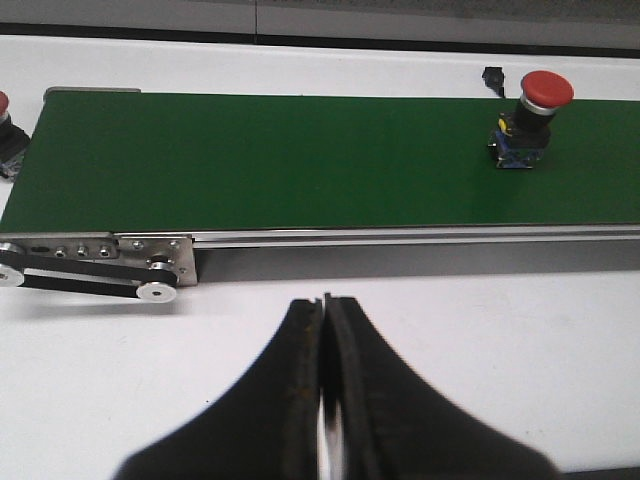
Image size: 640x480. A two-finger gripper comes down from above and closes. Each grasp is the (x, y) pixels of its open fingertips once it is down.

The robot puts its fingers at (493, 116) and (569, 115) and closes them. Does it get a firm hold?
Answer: Yes

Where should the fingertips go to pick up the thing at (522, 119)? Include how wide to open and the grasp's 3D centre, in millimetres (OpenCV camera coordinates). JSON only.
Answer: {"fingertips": [[486, 118], [577, 115]], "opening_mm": 77, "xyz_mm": [166, -79, 386]}

